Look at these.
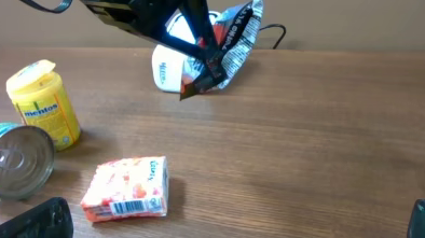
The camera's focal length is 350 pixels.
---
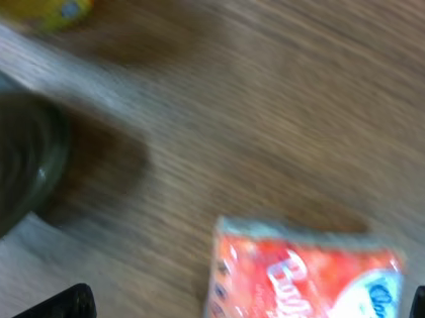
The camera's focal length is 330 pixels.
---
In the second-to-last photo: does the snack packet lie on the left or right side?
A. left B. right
A
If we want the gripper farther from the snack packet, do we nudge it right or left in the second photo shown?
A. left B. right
A
